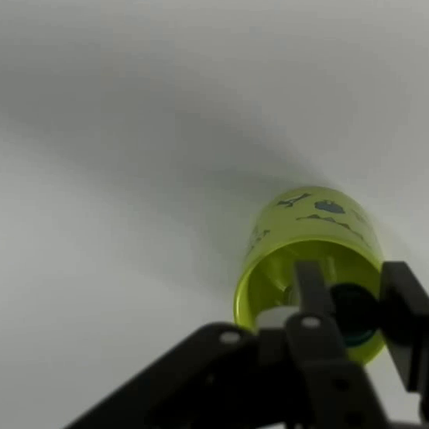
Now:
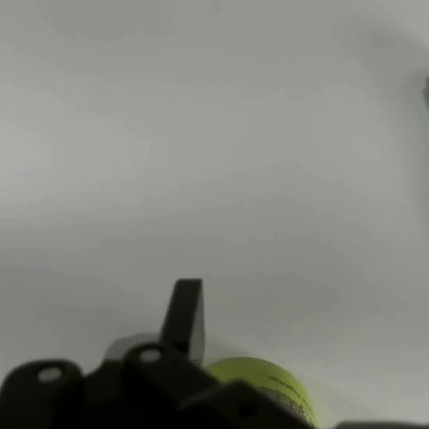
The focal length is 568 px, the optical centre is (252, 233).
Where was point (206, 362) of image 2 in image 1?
[298, 186]
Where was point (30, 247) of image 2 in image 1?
[178, 41]
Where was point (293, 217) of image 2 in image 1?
[415, 75]
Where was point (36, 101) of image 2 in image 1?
out of view
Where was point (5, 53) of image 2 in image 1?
out of view
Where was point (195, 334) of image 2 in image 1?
on the gripper
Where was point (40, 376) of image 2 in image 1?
on the gripper
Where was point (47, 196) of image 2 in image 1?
out of view
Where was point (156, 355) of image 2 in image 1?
on the gripper
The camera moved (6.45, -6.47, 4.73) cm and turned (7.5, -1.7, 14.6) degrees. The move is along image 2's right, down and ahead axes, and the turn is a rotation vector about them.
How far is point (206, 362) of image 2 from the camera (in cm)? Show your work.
In image 1: (298, 186)
Lens distortion: small
Without the rotation = (298, 186) rotated by (-7.5, 1.7, -14.6) degrees = (311, 247)
Disparity in y = 247 - 362 = -115 px
Pixels from centre = 247 - 233 = 14 px
Depth = (focal length * move down - pixels from centre * move ahead) / disparity = (568 * (-6.47) - 14 * 4.73) / (-115) = (-3674.96 - 66.22) / (-115) = -3741.18 / (-115) = 32.5 cm
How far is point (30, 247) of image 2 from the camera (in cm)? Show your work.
In image 1: (178, 41)
Lens distortion: small
Without the rotation = (178, 41) rotated by (-7.5, 1.7, -14.6) degrees = (162, 142)
Disparity in x = 162 - 30 = 132 px
Pixels from centre = 162 - 252 = -90 px
Depth = (focal length * move right - pixels from centre * move ahead) / disparity = (568 * 6.45 - (-90) * 4.73) / 132 = (3663.6 - (-425.7)) / 132 = 4089.3 / 132 = 31.0 cm
